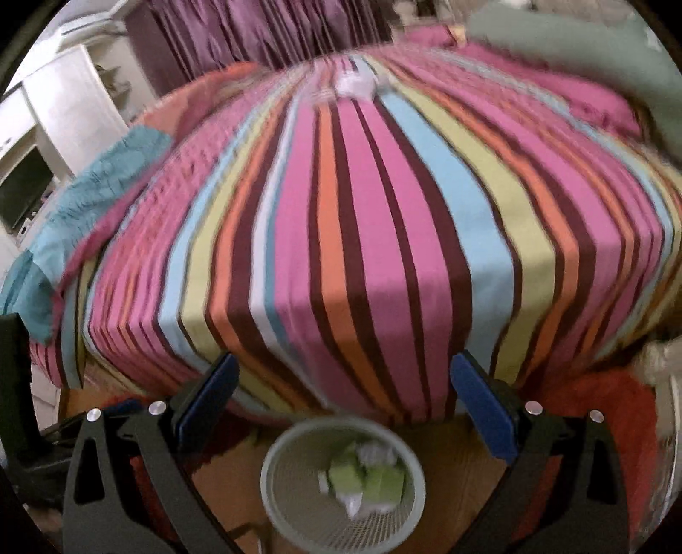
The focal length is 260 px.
The depth of the bed cover near [362, 213] is 0.190 meters.
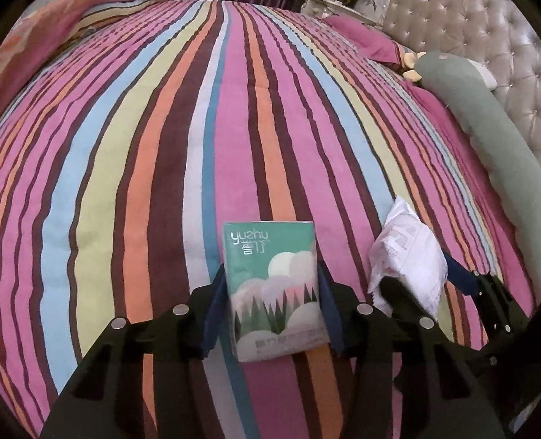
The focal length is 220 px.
The depth of the green pack near [276, 292] is 0.098 meters.
